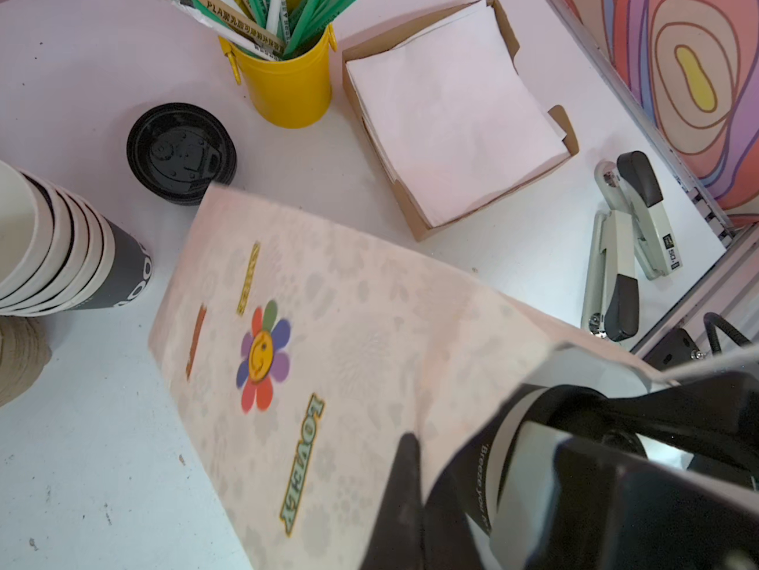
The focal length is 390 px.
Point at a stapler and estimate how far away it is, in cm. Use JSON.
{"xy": [633, 228], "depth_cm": 49.1}
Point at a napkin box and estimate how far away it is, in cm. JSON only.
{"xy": [393, 36], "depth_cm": 45.0}
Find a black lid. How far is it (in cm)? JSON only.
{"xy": [180, 146], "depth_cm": 39.5}
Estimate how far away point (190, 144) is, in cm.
39.7
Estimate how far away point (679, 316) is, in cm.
49.4
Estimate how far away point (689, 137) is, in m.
0.578
